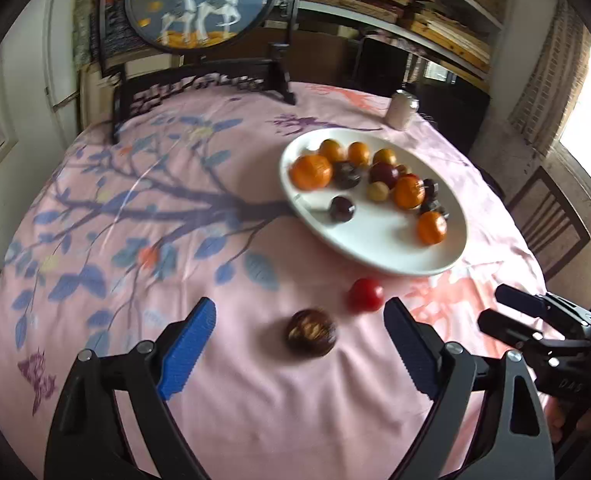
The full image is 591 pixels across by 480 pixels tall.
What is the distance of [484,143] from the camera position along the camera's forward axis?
3.754 ft

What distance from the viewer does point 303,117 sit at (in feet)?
1.346

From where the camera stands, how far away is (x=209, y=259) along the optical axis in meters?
0.206

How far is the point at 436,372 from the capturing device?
6.1 centimetres

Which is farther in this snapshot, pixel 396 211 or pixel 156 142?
pixel 156 142

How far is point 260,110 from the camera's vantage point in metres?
0.405

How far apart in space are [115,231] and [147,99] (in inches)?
12.36

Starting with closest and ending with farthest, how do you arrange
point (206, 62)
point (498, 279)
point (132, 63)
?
point (498, 279) < point (206, 62) < point (132, 63)

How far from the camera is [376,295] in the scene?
0.609ft

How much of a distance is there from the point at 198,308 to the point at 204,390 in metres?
0.089

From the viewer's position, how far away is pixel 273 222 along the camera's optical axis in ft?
0.793

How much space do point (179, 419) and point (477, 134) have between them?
1892 mm

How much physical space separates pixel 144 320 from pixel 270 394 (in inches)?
4.57

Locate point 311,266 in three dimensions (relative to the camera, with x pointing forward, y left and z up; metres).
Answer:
(0.220, -0.015, -0.025)

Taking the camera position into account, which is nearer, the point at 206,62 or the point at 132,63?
the point at 206,62

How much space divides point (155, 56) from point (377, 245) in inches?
49.35

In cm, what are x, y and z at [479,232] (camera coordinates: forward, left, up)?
(29.5, -29.3, 0.9)

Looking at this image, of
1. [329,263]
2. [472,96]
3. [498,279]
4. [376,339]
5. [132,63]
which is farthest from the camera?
[472,96]

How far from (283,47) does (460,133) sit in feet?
4.375

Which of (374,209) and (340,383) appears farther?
(374,209)

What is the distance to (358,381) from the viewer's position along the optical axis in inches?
6.33

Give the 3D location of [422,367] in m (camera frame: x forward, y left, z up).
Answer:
(0.070, -0.047, -0.048)

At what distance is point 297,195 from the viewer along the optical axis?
25.2 cm
